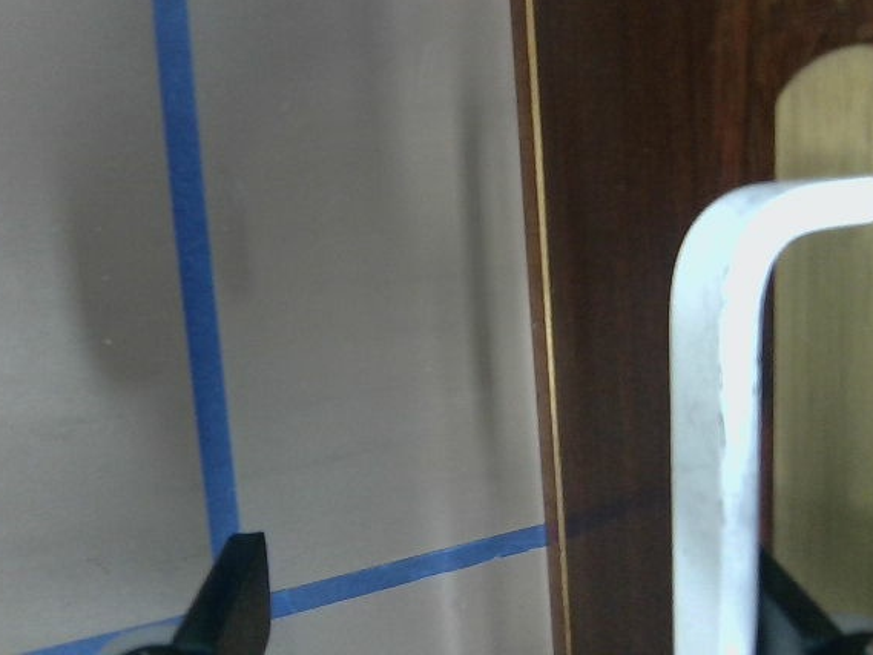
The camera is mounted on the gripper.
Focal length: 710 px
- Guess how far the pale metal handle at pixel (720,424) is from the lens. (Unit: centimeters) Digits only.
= 12.3
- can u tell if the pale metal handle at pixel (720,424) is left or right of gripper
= right
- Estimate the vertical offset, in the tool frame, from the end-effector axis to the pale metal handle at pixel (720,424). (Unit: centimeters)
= 3.8 up
